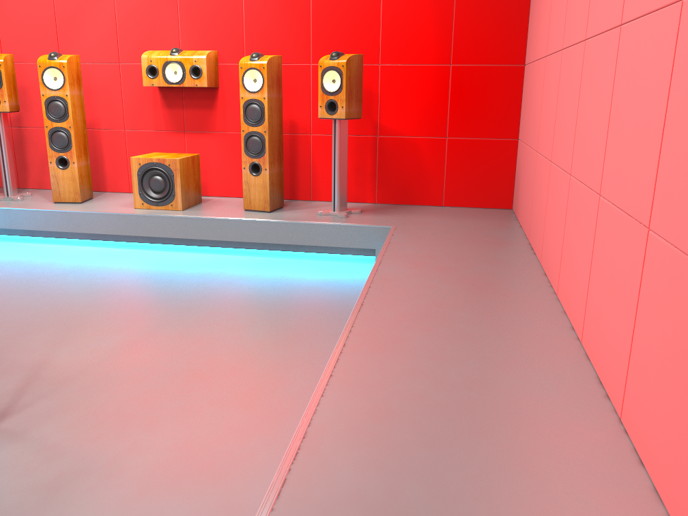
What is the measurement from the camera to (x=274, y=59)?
3.99m

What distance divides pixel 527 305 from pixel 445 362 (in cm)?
67

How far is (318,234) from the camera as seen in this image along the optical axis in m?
3.88

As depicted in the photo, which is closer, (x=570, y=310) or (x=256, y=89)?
(x=570, y=310)

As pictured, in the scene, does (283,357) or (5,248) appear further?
(5,248)

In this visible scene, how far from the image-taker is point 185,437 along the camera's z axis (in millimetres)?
1898

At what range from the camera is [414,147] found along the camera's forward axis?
174 inches

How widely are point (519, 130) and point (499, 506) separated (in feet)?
11.4

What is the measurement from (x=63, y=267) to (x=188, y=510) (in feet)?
8.42

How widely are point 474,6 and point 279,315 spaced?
102 inches

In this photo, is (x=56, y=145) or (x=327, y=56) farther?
(x=56, y=145)

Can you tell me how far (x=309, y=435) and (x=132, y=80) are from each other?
13.0ft

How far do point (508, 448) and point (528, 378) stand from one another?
0.40 metres

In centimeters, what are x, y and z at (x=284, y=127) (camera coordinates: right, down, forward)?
(-44, -98, 453)

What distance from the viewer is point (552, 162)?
110 inches

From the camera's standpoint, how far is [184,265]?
3771 mm

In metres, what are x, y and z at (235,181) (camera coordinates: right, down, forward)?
(-0.85, -0.59, 4.71)

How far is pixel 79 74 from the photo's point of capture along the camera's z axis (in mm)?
4349

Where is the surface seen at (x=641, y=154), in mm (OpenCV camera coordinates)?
(739, -257, 1506)

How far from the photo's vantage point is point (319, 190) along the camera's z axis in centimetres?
462

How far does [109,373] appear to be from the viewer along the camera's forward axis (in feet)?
7.62

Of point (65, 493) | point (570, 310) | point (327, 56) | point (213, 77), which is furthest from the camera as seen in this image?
point (213, 77)

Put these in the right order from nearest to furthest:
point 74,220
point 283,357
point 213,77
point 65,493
point 65,493
point 283,357
point 74,220
point 213,77
